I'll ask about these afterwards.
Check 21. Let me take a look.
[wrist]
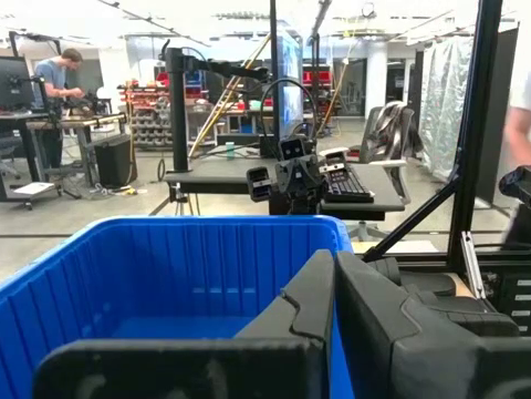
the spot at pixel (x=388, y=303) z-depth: 6.9 centimeters
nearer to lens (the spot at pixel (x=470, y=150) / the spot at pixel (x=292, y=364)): The spot at pixel (x=292, y=364)
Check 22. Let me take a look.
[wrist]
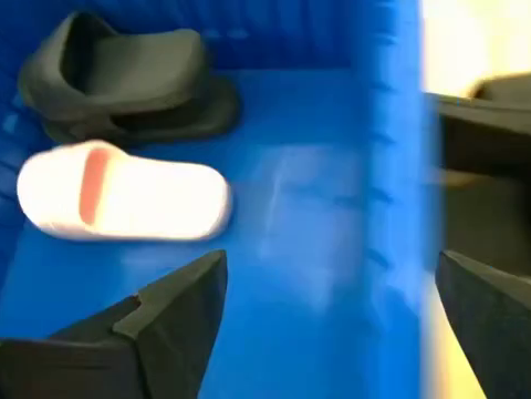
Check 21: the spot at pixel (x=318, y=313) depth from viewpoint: 6.5 centimeters
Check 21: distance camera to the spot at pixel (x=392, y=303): 6.8 centimeters
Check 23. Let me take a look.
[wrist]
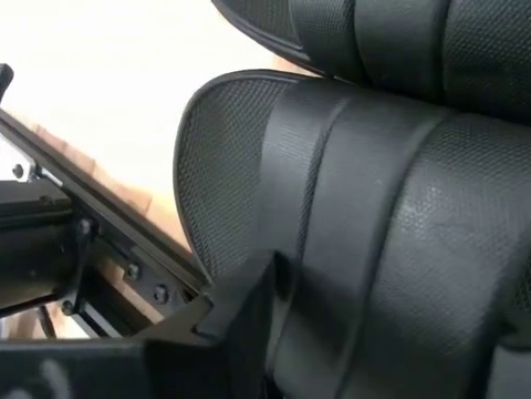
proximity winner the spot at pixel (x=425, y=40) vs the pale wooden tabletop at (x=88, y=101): The spot at pixel (x=425, y=40)
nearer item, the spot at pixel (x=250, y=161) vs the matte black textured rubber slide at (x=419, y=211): The matte black textured rubber slide at (x=419, y=211)
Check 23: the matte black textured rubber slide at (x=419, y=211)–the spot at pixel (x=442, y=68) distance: 3.3 centimeters
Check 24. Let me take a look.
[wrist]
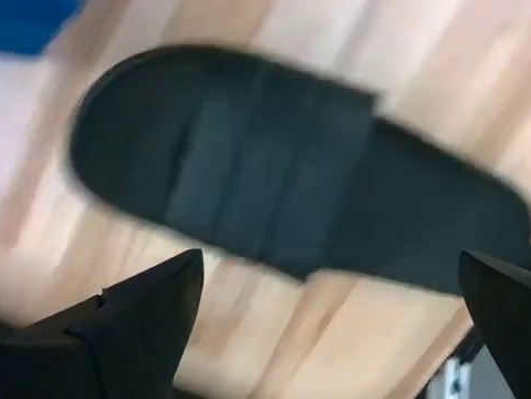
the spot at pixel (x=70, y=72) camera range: 20.7 centimeters
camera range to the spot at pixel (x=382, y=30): 19.7 centimeters
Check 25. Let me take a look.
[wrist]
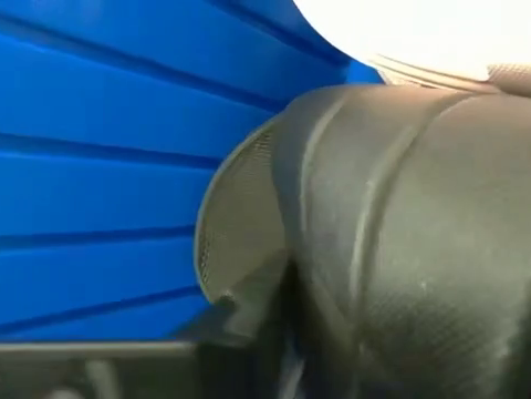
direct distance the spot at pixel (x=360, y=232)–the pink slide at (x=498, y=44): 7.2 centimeters
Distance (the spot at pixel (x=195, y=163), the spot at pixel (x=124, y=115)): 3.4 centimeters
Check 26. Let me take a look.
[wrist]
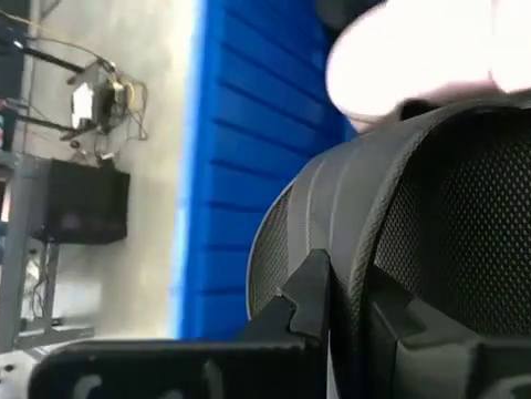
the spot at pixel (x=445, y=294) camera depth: 12.3 centimeters
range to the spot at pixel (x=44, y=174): 232.7 centimeters
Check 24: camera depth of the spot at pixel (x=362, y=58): 20.2 centimeters
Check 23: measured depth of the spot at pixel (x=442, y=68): 7.8 centimeters
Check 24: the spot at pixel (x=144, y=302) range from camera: 7.5 centimeters
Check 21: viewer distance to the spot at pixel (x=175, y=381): 3.6 centimeters
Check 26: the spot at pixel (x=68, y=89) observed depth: 329.7 centimeters
